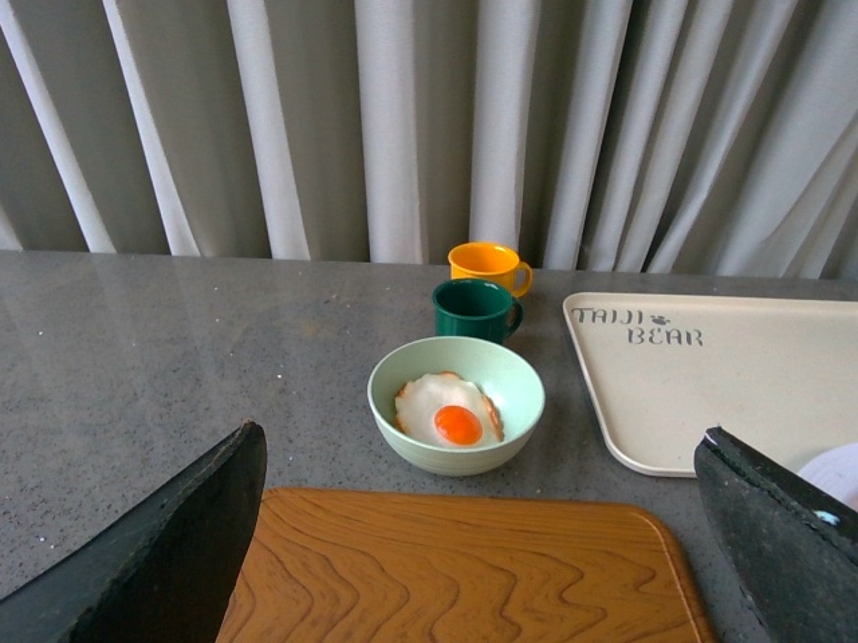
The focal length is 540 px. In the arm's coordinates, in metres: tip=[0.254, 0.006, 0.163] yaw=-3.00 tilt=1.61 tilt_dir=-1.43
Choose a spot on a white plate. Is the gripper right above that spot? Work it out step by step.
White plate: at (833, 472)
Spot straight below the gripper: below the image
Gap right in the image ≈ 0.270 m
Gap up in the image ≈ 0.189 m
Image right, in the arm's axes = (cos(yaw), sin(yaw)) = (cos(-3.00), sin(-3.00)) = (-0.990, -0.141)
Image up, in the arm's axes = (-sin(yaw), cos(yaw)) = (0.141, -0.990)
Move = gap right × image right + gap up × image up = 0.270 × (-0.990, -0.141) + 0.189 × (0.141, -0.990) = (-0.241, -0.225) m
Target = tip + move = (0.254, 0.006) + (-0.241, -0.225) = (0.013, -0.219) m
Length of the move = √((-0.241)² + (-0.225)²) = 0.330 m
Lined up (within 0.02 m)? 0.330 ≥ 0.02, so no
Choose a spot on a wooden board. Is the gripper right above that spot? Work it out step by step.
Wooden board: at (343, 565)
Spot straight below the gripper: below the image
Gap right in the image ≈ -0.052 m
Gap up in the image ≈ 0.133 m
Image right, in the arm's axes = (cos(yaw), sin(yaw)) = (cos(-3.00), sin(-3.00)) = (-0.990, -0.141)
Image up, in the arm's axes = (-sin(yaw), cos(yaw)) = (0.141, -0.990)
Move = gap right × image right + gap up × image up = -0.052 × (-0.990, -0.141) + 0.133 × (0.141, -0.990) = (0.070, -0.124) m
Target = tip + move = (0.254, 0.006) + (0.070, -0.124) = (0.324, -0.118) m
Length of the move = √(0.070² + (-0.124)²) = 0.142 m
Lined up (within 0.02 m)? 0.142 ≥ 0.02, so no
